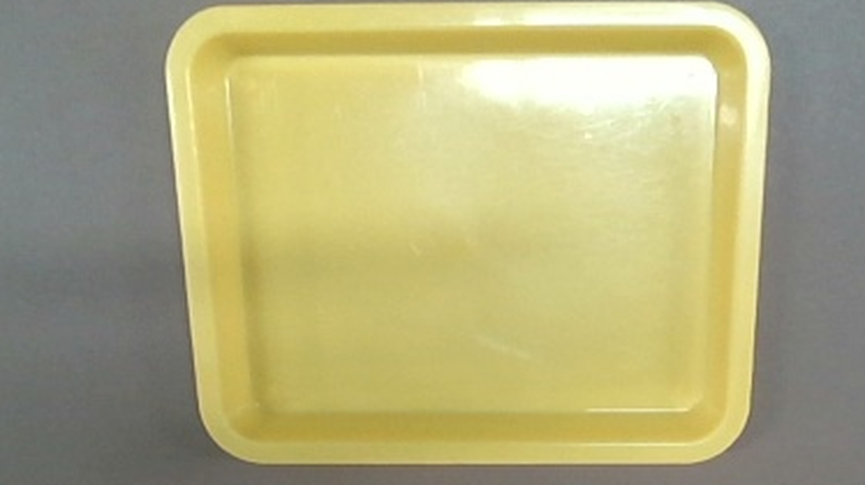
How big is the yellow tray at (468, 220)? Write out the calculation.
Physical size ≈ 32.9 cm
Opposite edges: (183, 232), (759, 232)
Size in pixels = 759 - 183 = 576 px
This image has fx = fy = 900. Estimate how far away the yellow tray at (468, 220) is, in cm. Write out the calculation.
Depth = focal length × physical size / size in pixels = 900 × 32.9 / 576 = 51.4 cm
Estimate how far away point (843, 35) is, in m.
0.500
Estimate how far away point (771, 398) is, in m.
0.558
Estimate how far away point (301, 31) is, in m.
0.489
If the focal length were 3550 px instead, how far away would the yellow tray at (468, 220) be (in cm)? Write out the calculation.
Depth = focal length × physical size / size in pixels = 3550 × 32.9 / 576 = 202.8 cm
